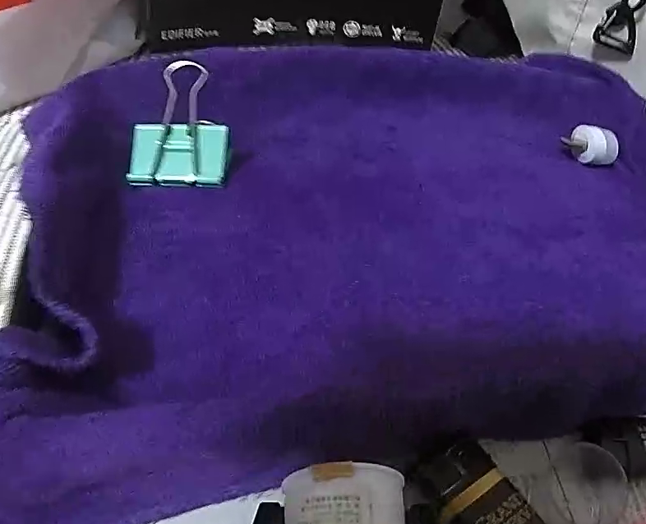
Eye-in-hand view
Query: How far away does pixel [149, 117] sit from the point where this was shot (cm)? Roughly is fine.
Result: About 24 centimeters from the camera.
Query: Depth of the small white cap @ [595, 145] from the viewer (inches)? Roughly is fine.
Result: The small white cap @ [595, 145] sits about 10 inches away.
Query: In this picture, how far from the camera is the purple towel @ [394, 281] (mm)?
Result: The depth is 181 millimeters.
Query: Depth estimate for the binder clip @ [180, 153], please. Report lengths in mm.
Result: The depth is 209 millimeters.
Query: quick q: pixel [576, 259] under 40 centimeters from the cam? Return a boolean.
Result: True
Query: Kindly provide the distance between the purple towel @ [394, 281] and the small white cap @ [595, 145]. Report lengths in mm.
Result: Roughly 172 millimeters in a straight line.
